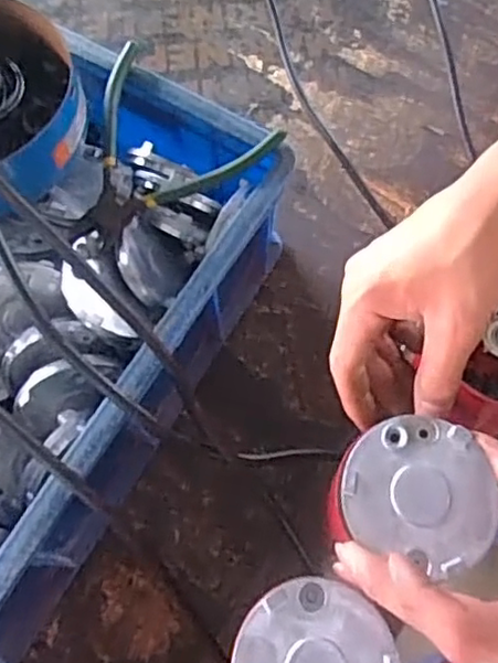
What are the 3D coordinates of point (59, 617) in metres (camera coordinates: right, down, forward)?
(-0.126, 0.187, 0.509)

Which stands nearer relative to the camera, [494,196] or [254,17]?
[494,196]

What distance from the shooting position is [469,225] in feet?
1.065

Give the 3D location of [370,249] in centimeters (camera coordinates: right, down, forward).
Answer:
(6.7, -4.6, 37.5)

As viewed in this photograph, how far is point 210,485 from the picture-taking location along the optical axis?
0.535 meters

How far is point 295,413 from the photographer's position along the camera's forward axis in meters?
0.552

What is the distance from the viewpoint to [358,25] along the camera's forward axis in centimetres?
67.6

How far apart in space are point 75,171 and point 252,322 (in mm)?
186

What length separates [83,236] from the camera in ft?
1.476

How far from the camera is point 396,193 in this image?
60.9 cm

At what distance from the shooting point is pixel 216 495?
0.534 meters

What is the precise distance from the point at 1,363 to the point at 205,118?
20.8cm

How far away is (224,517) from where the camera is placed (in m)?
0.530

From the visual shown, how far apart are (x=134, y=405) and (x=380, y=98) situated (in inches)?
15.89

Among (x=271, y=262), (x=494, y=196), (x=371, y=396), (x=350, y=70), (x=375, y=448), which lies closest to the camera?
(x=494, y=196)

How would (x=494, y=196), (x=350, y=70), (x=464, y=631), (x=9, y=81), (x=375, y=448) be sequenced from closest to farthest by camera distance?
1. (x=464, y=631)
2. (x=494, y=196)
3. (x=375, y=448)
4. (x=9, y=81)
5. (x=350, y=70)

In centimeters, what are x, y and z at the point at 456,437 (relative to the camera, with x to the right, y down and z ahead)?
(10.4, 5.1, 35.2)

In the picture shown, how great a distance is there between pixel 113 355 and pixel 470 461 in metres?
0.224

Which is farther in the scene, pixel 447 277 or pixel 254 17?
pixel 254 17

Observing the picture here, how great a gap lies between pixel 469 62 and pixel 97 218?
43.4 cm

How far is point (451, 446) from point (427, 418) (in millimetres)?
17

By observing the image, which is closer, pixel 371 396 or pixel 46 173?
pixel 371 396

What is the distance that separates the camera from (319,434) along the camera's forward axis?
0.546m
